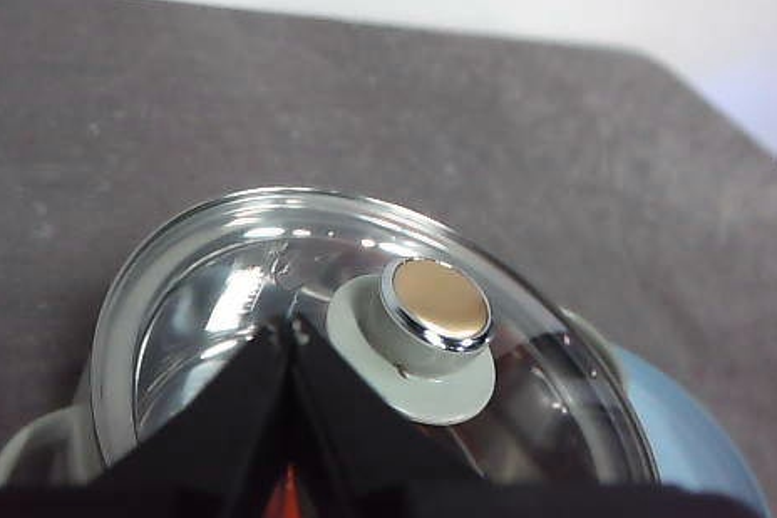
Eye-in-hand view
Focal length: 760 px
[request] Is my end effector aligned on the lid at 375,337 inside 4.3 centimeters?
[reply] No
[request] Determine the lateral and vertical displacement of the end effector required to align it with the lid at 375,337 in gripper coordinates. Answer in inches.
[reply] The gripper should go 1 inch to the right and 3 inches down.
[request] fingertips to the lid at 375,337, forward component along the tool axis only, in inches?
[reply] 5 inches ahead.
